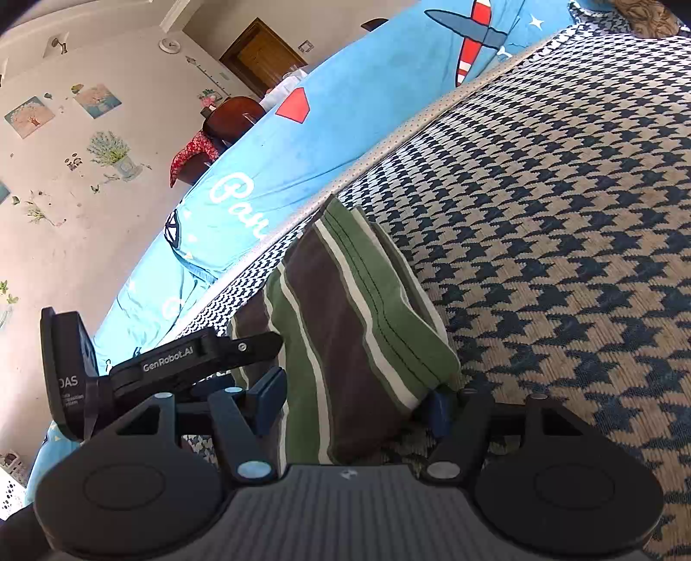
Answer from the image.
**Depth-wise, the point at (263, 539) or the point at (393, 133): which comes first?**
The point at (263, 539)

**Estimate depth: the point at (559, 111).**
Approx. 0.201 m

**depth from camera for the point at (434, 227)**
Approx. 0.238 m

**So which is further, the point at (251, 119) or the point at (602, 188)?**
The point at (251, 119)

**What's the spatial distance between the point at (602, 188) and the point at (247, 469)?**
Approx. 0.212 m

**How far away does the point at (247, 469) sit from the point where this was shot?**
Approx. 0.056 m

